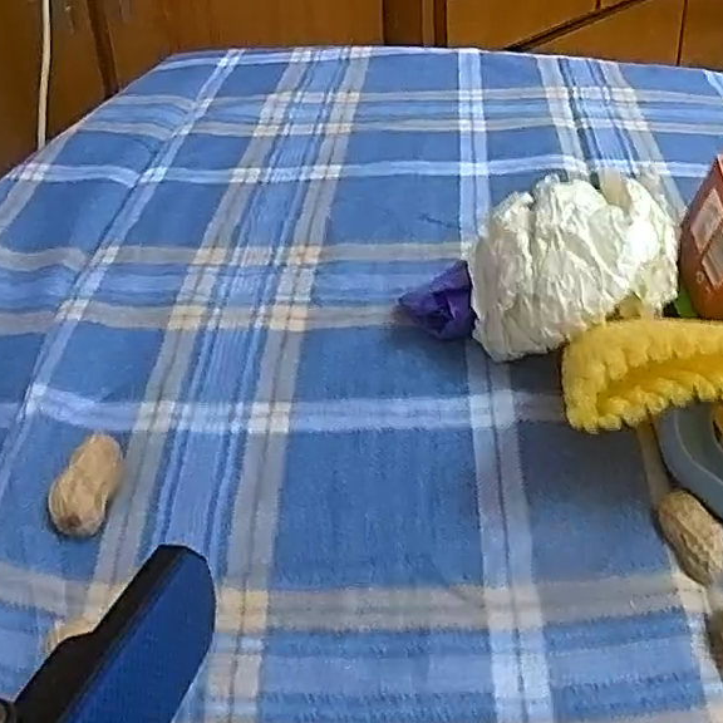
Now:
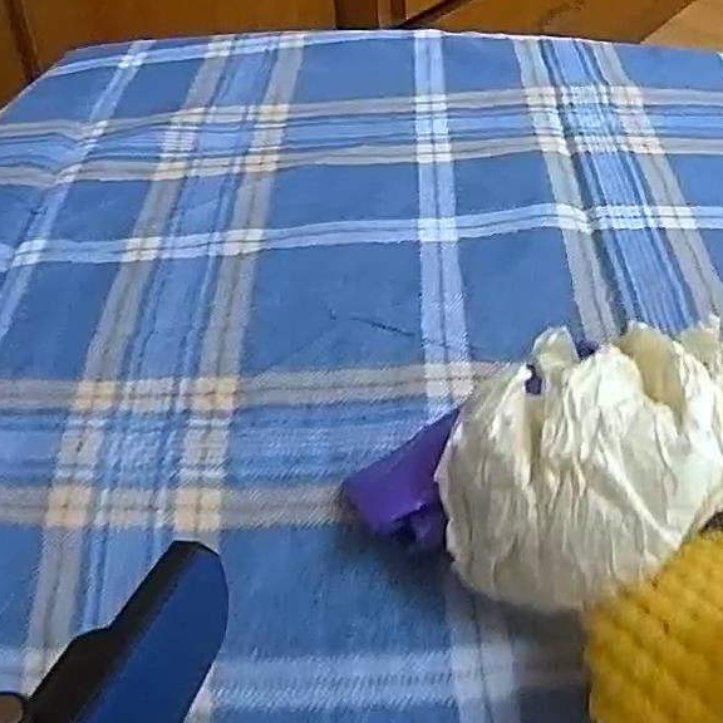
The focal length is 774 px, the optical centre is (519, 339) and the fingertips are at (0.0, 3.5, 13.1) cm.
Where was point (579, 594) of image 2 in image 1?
[559, 325]
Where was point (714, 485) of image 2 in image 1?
[652, 257]
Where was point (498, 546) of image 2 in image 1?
[506, 296]
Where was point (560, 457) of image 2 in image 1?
[547, 228]
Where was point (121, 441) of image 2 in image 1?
[230, 280]
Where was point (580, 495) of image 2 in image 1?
[560, 251]
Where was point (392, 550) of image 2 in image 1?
[430, 337]
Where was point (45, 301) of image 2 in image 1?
[168, 203]
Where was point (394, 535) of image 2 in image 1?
[433, 316]
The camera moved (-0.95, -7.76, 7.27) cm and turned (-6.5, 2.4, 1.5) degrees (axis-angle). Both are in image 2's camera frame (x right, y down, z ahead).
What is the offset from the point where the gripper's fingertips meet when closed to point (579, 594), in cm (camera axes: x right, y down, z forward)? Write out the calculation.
Match in image 1: (559, 325)
Lens distortion: small
Without the rotation = (559, 325) rotated by (6.5, -2.4, -1.5) degrees = (525, 236)
Parallax in y = 236 - 594 = -358 px
Pixels from centre = 236 - 339 = -103 px
Depth = (focal length × move down - pixels from centre × move ahead) / parallax = (774 × (-7.76) - (-103) × 7.27) / (-358) = (-6006.24 - (-748.81)) / (-358) = -5257.43 / (-358) = 14.7 cm
Right of the camera ≈ 1.2 cm
Down from the camera ≈ 5.1 cm
From the fingertips = (right, down, depth) - fingertips = (1.2, 5.1, 14.7) - (0.0, 3.5, 13.1) = (1.2, 1.6, 1.6) cm
If I closed now, would that point be between the fingertips? no
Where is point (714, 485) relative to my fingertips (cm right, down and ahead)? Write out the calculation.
Match in image 1: (652, 257)
Lens distortion: small
Without the rotation = (652, 257) rotated by (6.5, -2.4, -1.5) degrees = (618, 164)
Parallax in y = 164 - 485 = -321 px
Pixels from centre = 164 - 339 = -175 px
Depth = (focal length × move down - pixels from centre × move ahead) / parallax = (774 × (-7.76) - (-175) × 7.27) / (-321) = (-6006.24 - (-1272.25)) / (-321) = -4733.99 / (-321) = 14.7 cm
Right of the camera ≈ 3.9 cm
Down from the camera ≈ 2.9 cm
From the fingertips = (right, down, depth) - fingertips = (3.9, 2.9, 14.7) - (0.0, 3.5, 13.1) = (3.9, -0.6, 1.6) cm
If I closed now, would that point be between the fingertips? no
